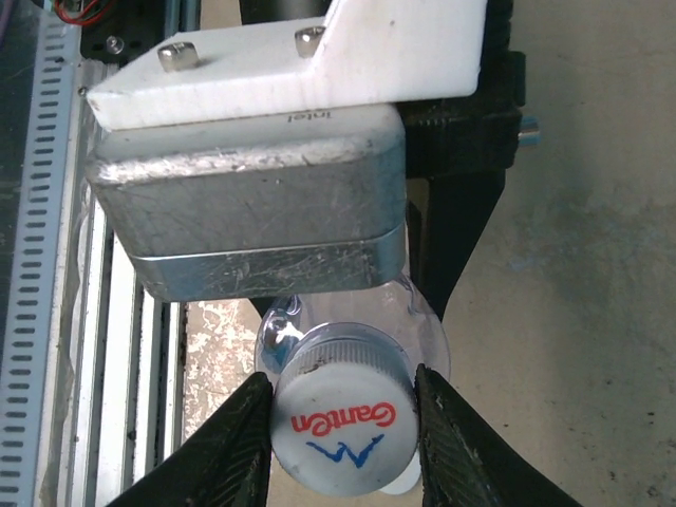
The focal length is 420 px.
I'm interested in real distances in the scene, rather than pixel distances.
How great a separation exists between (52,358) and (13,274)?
8.1 centimetres

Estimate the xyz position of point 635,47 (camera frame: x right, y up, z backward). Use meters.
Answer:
(0.234, 0.161, -0.322)

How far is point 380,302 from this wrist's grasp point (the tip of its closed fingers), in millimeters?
24

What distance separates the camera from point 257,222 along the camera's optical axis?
53mm

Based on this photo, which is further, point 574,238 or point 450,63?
point 574,238

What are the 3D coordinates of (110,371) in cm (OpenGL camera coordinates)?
(-18.1, -9.5, -32.6)

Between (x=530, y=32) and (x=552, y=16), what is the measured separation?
0.87 inches

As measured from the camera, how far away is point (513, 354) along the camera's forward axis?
0.299 m

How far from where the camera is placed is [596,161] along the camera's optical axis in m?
0.313

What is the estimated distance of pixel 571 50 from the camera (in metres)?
0.327

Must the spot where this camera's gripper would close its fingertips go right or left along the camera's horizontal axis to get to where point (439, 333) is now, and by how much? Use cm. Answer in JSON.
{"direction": "right", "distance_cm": 2.6}

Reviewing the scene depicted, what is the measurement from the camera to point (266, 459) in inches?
3.42

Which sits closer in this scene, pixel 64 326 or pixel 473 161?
pixel 473 161

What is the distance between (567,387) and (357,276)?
0.298 metres

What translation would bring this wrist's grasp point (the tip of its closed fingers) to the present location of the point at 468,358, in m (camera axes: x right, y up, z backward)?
(0.093, -0.046, -0.205)

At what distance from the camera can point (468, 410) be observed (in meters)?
0.071

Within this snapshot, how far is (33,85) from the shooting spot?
0.370 metres

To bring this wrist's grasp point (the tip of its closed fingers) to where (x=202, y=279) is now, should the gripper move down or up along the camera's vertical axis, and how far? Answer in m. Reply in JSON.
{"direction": "up", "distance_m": 0.029}

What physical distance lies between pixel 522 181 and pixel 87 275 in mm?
356

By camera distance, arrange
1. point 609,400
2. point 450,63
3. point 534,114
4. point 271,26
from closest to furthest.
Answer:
point 450,63 → point 271,26 → point 609,400 → point 534,114

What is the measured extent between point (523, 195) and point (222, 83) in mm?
305

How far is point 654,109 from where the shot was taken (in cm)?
31.4

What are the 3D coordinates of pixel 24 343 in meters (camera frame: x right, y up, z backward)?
(-0.257, -0.076, -0.335)

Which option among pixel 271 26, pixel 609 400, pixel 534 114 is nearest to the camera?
pixel 271 26

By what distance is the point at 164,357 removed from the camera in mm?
325

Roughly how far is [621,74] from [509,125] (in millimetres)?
353
